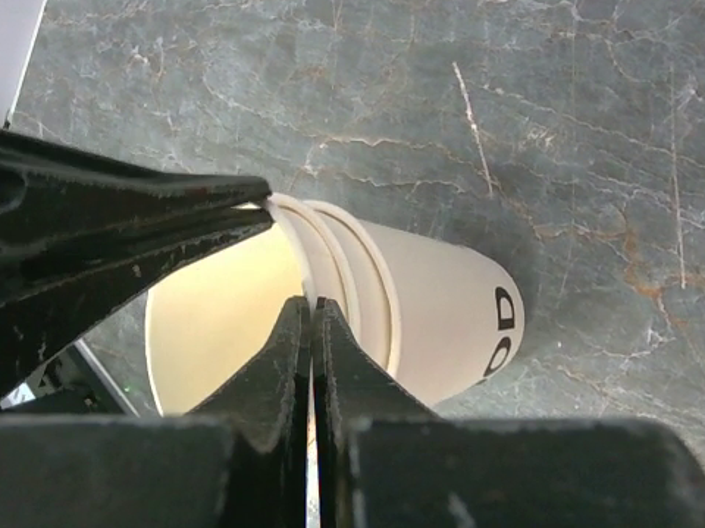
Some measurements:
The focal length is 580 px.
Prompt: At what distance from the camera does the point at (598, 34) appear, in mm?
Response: 248mm

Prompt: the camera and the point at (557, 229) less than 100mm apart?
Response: no

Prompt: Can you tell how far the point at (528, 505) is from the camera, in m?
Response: 0.033m

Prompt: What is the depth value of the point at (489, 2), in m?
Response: 0.270m

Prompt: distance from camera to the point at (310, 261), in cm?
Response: 15.0cm

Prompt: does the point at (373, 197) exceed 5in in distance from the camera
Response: yes

